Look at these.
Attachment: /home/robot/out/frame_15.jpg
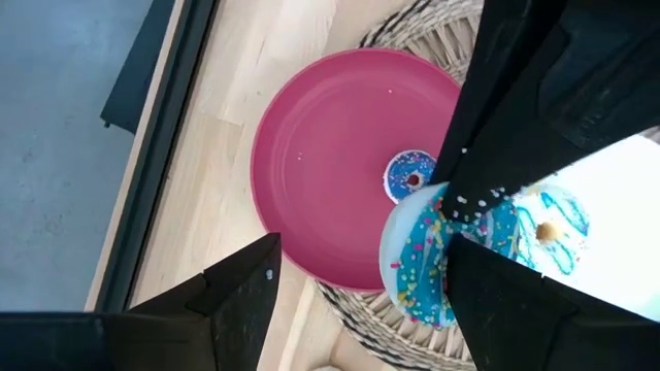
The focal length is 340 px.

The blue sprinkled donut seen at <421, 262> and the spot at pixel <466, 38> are 26.9 centimeters apart.
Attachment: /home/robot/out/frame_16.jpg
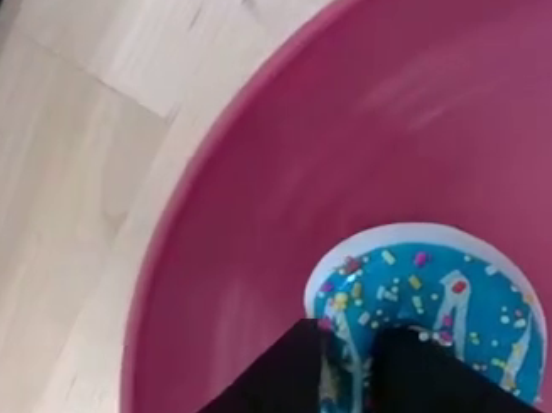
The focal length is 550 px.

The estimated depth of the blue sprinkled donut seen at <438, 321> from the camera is 9.6 centimeters.
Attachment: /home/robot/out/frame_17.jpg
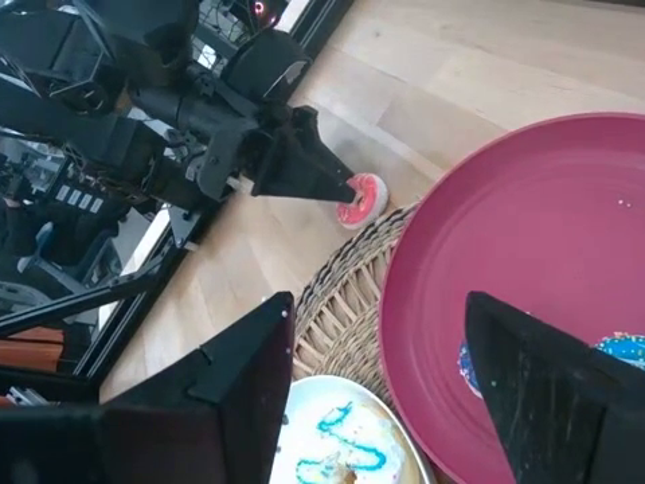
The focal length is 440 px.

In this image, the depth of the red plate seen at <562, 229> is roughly 23.2 centimeters.
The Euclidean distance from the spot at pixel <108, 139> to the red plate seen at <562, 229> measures 46.4 centimeters.
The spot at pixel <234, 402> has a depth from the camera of 6.4 centimeters.
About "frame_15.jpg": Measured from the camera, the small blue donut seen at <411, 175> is 27.6 centimeters away.
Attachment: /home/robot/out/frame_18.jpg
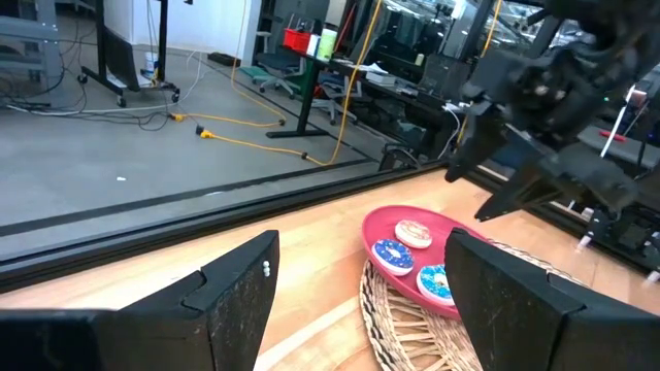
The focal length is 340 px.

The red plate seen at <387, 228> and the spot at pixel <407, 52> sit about 339.8 centimeters from each other.
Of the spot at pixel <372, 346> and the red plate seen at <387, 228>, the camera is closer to the spot at pixel <372, 346>.
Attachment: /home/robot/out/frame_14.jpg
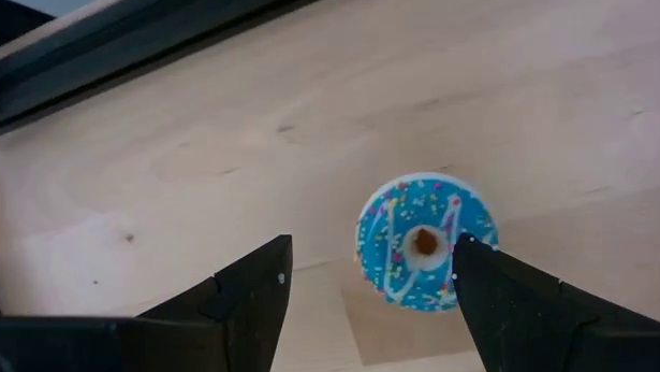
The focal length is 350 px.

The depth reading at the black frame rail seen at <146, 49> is 13.6 centimeters.
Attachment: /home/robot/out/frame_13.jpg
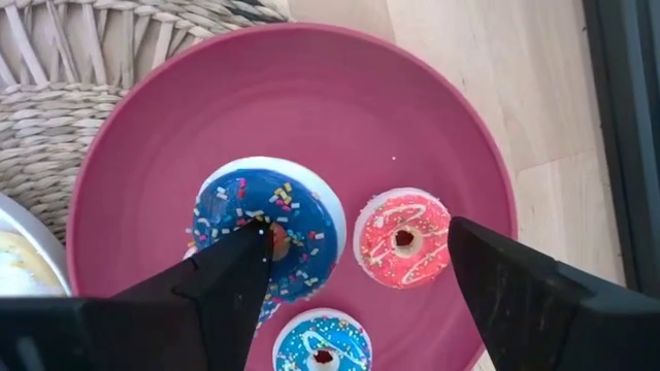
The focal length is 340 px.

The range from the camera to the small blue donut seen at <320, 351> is 16.0 centimeters.
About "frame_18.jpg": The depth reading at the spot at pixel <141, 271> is 29.0 centimeters.
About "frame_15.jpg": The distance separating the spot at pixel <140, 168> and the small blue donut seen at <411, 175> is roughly 22.5 centimeters.
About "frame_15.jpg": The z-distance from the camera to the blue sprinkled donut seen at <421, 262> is 10.1 centimeters.
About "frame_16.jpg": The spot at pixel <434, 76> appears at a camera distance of 10.3 centimeters.
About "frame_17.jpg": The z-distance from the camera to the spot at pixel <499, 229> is 25.8 centimeters.
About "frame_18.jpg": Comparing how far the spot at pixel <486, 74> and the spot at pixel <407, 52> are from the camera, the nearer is the spot at pixel <486, 74>.
